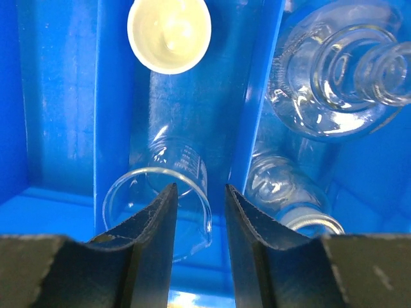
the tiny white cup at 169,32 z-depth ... 160 mm
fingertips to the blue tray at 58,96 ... 129 mm
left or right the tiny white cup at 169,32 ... Left
